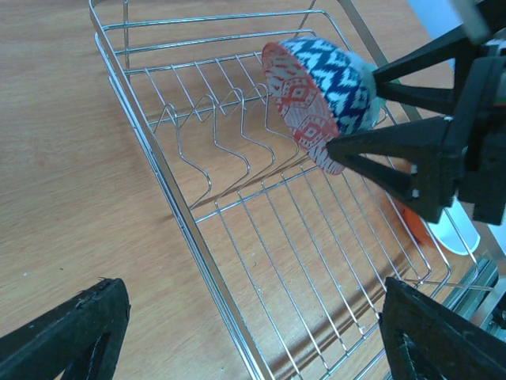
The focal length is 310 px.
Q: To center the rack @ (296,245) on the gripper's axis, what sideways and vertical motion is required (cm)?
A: right 4.9 centimetres and down 14.8 centimetres
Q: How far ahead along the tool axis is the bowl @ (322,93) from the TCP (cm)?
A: 12.8 centimetres
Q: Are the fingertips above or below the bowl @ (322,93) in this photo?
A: below
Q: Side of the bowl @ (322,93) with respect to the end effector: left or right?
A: right
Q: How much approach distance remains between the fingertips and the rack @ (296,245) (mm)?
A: 227 millimetres
